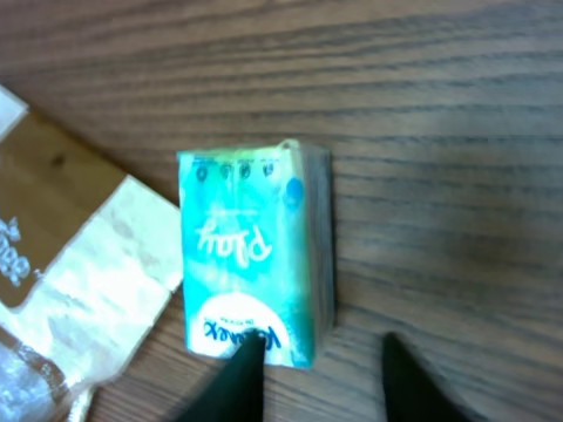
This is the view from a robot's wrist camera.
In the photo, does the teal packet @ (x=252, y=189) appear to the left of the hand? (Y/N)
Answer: Y
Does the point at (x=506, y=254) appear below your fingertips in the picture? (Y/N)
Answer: N
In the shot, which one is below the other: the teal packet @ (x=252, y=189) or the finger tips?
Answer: the finger tips
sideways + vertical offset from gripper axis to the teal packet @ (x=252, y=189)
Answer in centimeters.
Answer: 2.6 cm to the left; 2.7 cm up
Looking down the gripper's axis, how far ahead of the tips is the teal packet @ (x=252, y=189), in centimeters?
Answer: 4.0 cm
